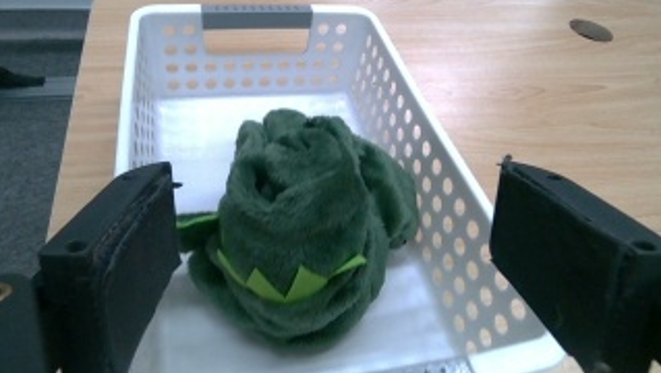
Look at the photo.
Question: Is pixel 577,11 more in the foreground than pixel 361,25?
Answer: no

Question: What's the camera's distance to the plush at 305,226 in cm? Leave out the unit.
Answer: 17.1

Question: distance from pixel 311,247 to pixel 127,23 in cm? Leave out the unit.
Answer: 33.7

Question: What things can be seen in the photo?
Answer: A white perforated basket with a gray handle, a dark green fuzzy item with bright green zigzag trim, a wooden table, and black gripper fingers.

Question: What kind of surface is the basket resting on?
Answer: A light wood-grain tabletop.

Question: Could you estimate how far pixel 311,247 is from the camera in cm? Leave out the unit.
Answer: 17.9

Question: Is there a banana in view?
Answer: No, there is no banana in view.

